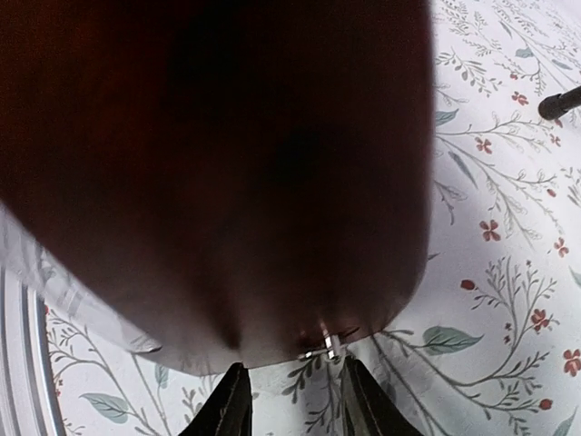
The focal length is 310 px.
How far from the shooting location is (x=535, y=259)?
0.449 feet

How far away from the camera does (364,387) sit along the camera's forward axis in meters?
0.073

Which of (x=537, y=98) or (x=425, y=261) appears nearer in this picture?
(x=425, y=261)

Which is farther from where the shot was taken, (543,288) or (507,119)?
(507,119)

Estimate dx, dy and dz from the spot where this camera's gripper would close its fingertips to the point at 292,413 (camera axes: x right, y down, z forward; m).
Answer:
(-0.001, 0.035, 0.025)

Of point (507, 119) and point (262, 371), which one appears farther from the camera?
point (507, 119)

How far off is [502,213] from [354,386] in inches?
5.39

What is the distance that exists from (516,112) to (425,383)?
205 mm

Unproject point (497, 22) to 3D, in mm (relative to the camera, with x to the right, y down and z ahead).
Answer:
(237, -222, 251)

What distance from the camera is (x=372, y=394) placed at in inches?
2.73

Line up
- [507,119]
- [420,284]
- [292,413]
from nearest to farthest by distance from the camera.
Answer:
[292,413]
[420,284]
[507,119]

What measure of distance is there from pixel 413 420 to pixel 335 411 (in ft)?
0.119

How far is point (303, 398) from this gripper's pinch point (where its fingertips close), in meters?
0.040

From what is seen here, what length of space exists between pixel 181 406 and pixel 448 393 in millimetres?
125

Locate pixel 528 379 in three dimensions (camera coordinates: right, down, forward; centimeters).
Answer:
(12.0, 8.3, 10.9)

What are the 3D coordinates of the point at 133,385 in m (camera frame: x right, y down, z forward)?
(-0.080, 0.086, 0.127)

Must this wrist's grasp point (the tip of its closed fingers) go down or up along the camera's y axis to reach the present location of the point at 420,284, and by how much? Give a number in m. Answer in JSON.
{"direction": "up", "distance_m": 0.019}

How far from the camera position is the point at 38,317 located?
0.474ft

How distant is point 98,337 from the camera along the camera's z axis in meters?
0.139

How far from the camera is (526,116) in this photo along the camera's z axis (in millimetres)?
184

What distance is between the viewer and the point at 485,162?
0.551 feet

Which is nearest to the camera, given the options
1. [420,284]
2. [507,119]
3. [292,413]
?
[292,413]

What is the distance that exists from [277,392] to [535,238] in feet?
0.538

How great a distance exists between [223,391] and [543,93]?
31.2cm

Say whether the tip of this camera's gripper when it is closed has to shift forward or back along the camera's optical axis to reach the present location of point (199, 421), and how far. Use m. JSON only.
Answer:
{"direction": "back", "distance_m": 0.033}

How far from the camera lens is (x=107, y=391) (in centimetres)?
12.5

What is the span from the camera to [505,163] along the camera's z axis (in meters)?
0.166
